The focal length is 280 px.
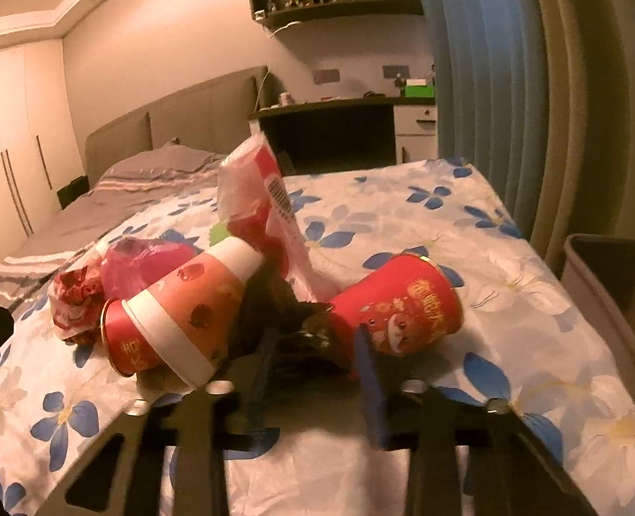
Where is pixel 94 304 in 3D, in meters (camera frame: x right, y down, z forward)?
(-0.216, 0.043, 0.209)

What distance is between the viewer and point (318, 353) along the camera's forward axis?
0.138m

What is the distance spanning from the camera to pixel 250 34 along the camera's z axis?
55.74 inches

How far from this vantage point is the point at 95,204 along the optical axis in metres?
1.341

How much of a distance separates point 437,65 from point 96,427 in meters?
1.427

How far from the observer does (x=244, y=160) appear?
17.0 cm

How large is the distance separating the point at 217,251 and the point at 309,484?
0.474ft

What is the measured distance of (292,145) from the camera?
61.57 inches

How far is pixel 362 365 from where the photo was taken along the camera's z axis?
9.7 centimetres

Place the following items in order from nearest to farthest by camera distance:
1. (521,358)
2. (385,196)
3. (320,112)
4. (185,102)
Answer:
(521,358) < (385,196) < (320,112) < (185,102)

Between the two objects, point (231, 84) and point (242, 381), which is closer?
point (242, 381)

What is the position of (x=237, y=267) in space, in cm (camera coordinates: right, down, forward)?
(-4.2, 0.5, 14.5)

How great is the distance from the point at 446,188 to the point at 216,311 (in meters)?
0.467

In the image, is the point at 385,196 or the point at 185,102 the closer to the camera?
the point at 385,196

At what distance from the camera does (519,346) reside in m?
0.177

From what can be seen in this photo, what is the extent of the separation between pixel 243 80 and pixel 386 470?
73.76 inches

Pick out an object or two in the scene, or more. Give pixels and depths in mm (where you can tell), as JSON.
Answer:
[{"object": "red cup", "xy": [402, 307], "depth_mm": 160}, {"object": "white-banded paper cup", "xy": [179, 314], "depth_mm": 121}, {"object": "grey bin", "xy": [628, 310]}, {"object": "dark crumpled wrapper", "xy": [291, 316], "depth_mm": 142}, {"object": "floral bed", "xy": [523, 287], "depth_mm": 230}]

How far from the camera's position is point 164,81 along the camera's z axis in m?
1.598
